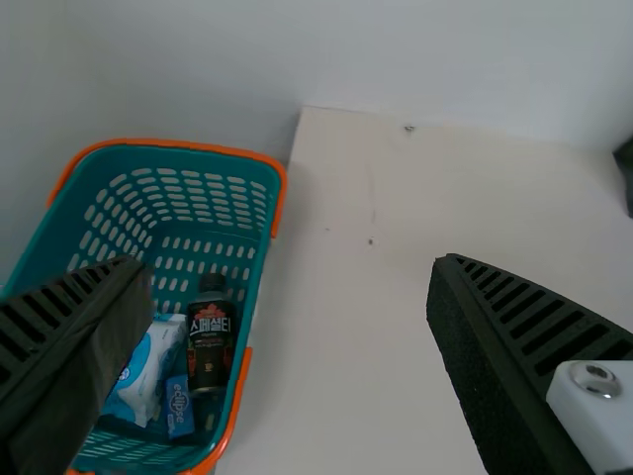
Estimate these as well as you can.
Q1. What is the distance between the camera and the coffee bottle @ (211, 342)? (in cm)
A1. 50.3 centimetres

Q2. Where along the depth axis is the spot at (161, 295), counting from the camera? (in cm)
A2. 60.5 centimetres

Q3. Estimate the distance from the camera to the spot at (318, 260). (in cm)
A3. 48.6 centimetres

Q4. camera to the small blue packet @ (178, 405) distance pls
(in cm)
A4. 50.6 centimetres

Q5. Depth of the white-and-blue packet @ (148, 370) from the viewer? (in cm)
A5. 50.0 centimetres

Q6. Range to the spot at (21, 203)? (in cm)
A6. 49.6 centimetres

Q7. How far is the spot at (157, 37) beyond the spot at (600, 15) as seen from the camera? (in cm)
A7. 11.5 centimetres

